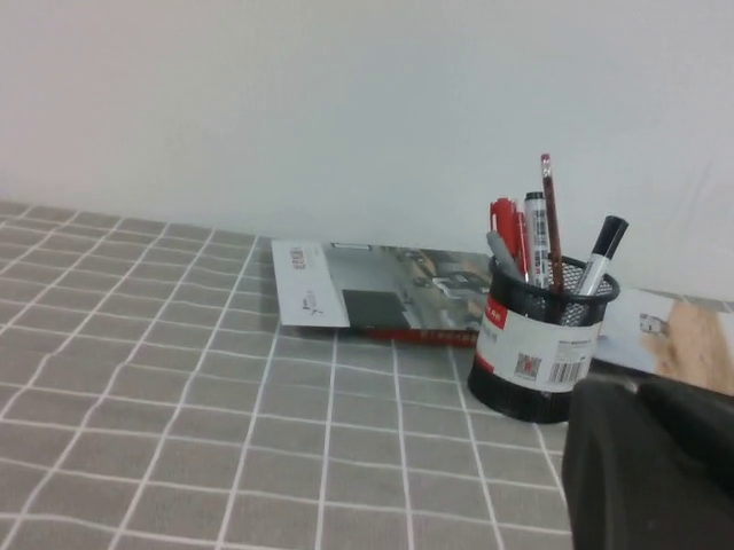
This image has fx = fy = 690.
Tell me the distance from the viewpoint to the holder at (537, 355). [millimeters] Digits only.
477

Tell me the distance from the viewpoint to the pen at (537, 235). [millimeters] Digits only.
516

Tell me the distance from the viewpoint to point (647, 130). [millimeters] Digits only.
727

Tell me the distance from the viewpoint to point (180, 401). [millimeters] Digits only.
460

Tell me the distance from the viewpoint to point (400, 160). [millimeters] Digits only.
750

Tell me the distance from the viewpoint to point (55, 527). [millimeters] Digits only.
344

